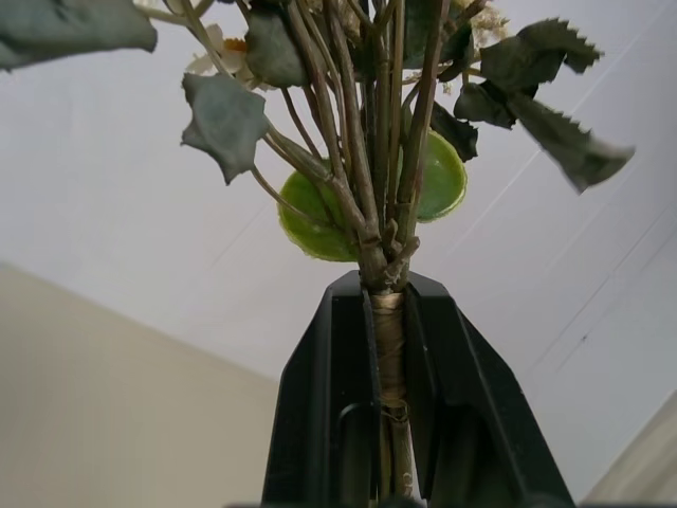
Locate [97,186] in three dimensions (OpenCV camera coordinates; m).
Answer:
(-0.261, -0.076, 0.446)

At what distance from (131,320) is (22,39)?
0.53m

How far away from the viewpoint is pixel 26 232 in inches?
16.84

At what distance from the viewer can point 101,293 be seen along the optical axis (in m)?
0.50

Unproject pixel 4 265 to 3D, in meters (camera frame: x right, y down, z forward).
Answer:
(-0.351, 0.008, 0.430)

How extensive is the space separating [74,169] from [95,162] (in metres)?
0.02

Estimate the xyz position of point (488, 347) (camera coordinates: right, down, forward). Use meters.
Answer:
(0.025, 0.015, 0.071)

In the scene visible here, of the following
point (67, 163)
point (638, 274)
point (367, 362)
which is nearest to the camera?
point (367, 362)

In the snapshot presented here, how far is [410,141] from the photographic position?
0.09 meters

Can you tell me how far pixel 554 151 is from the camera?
0.09 m

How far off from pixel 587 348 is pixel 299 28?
899 mm

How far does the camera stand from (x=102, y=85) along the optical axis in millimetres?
407

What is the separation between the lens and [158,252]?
20.38 inches

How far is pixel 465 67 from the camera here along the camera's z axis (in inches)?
3.99

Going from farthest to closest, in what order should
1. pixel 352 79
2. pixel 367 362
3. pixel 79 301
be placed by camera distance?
pixel 79 301, pixel 352 79, pixel 367 362

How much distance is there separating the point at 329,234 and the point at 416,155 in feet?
0.09

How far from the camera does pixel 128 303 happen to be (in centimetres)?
52.6

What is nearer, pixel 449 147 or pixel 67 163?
pixel 449 147

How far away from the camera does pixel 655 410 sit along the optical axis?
867 millimetres

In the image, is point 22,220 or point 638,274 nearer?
point 22,220

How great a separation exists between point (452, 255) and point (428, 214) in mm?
598

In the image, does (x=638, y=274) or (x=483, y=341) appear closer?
(x=483, y=341)

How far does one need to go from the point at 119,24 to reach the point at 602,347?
94.1 centimetres
